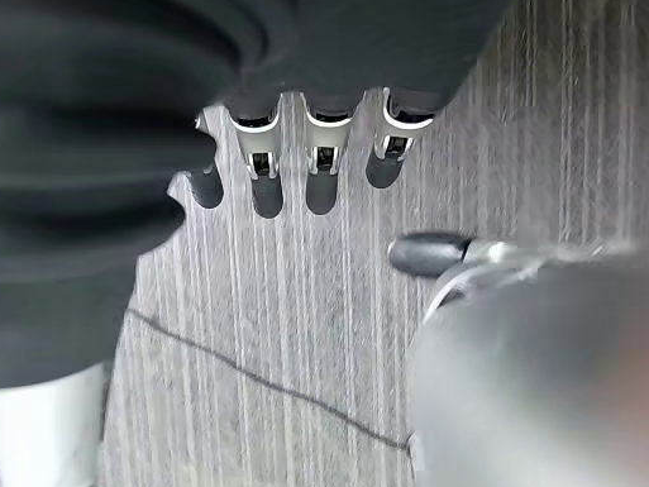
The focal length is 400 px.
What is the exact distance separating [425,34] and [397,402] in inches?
26.26

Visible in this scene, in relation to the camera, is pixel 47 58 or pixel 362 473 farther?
pixel 362 473

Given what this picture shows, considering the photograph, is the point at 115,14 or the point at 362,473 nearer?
the point at 115,14

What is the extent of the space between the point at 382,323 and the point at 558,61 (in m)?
0.445

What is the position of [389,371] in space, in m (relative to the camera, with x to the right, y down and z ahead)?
(0.105, 0.213, 0.665)

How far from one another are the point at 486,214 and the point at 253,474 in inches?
23.97

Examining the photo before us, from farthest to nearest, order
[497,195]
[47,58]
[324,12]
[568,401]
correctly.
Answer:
1. [497,195]
2. [568,401]
3. [324,12]
4. [47,58]

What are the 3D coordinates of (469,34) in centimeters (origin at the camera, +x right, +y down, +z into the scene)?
(2.7, -3.9, 8.2)

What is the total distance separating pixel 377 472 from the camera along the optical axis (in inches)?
26.49

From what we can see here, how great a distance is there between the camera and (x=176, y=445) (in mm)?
745

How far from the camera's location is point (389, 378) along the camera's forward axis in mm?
665

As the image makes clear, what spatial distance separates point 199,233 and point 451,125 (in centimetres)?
45.4

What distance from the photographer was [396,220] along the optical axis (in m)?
0.655

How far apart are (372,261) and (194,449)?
0.507 meters

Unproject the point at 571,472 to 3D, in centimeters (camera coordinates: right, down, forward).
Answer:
(7.7, 7.3, 13.2)

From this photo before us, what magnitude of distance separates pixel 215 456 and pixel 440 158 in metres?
0.666

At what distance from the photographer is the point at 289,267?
0.691m

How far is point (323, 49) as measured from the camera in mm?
80

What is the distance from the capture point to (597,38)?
1.978ft

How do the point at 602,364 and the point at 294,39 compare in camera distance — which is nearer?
the point at 294,39

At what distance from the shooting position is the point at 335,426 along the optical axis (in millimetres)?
684

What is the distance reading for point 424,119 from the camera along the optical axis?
0.473 feet

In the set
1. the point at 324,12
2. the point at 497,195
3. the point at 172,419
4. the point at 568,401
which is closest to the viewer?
the point at 324,12
